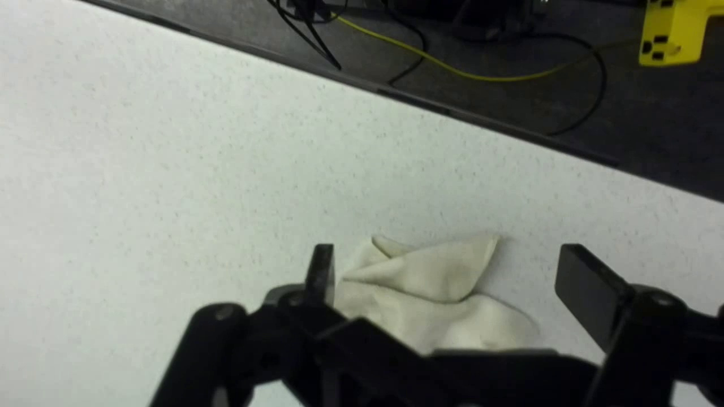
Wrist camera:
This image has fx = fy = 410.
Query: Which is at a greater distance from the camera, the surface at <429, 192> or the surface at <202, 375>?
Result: The surface at <429, 192>.
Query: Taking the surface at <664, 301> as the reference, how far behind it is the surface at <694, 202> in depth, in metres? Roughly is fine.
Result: 0.22 metres.
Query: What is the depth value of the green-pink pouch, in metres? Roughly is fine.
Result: I don't see any green-pink pouch in this image.
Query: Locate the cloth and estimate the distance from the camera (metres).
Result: <435, 316>, 0.38 metres
